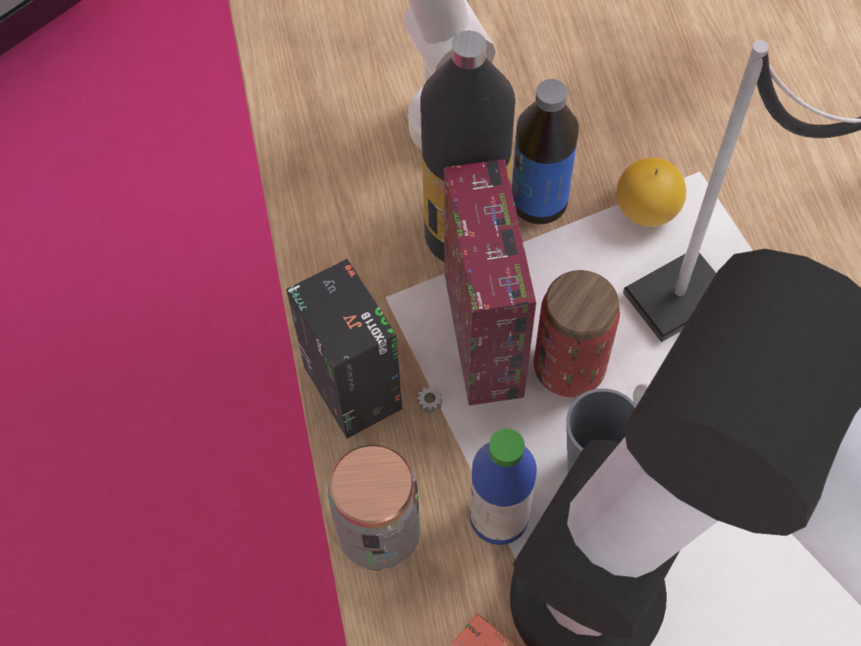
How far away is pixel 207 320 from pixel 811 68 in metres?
1.249

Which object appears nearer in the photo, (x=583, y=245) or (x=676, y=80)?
(x=583, y=245)

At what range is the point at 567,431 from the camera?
45.47 inches

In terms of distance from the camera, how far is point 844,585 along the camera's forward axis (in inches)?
28.39

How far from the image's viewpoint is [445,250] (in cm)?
130.7

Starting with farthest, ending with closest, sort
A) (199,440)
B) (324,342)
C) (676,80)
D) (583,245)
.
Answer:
(199,440), (676,80), (583,245), (324,342)

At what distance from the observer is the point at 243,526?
2168 mm

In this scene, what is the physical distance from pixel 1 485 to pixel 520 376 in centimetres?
128.6

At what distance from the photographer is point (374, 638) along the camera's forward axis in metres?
1.186

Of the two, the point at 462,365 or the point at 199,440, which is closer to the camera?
the point at 462,365

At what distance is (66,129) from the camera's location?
2.554 metres

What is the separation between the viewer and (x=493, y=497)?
3.653 ft

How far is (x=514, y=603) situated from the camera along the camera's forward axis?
3.827ft

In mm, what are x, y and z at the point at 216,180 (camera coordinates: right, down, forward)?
(-417, -278, 2493)

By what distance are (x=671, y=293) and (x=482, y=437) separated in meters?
0.253

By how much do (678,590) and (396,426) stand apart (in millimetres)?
316

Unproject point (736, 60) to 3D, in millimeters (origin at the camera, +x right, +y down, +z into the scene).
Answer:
(357, -306, 1493)
